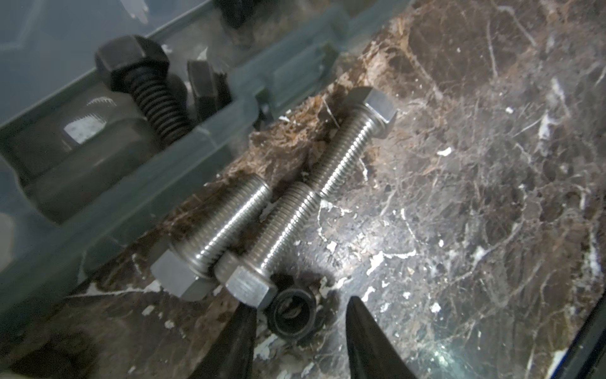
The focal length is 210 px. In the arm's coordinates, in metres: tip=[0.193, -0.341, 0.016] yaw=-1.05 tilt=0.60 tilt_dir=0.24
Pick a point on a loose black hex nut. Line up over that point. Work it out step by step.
Loose black hex nut: pixel (292, 315)
Spot straight below the gripper: (298, 309)
Error right in the image ~ -0.002 m
Error up in the image ~ -0.005 m
Image right, in the arm's axes = (cos(yaw), sin(yaw)) = (cos(-1.05), sin(-1.05)) = (0.498, -0.867)
Image up, in the arm's axes = (-sin(yaw), cos(yaw)) = (0.867, 0.498)
Move = error right * image right + error up * image up = -0.002 * (0.498, -0.867) + (-0.005) * (0.867, 0.498) = (-0.005, -0.001) m
New position = tip + move = (0.193, -0.341) + (-0.005, -0.001) = (0.188, -0.342) m
Distance to move = sqrt((-0.005)**2 + (-0.001)**2) = 0.005 m
Lined up before moving (within 0.02 m)? 0.005 < 0.02, so yes
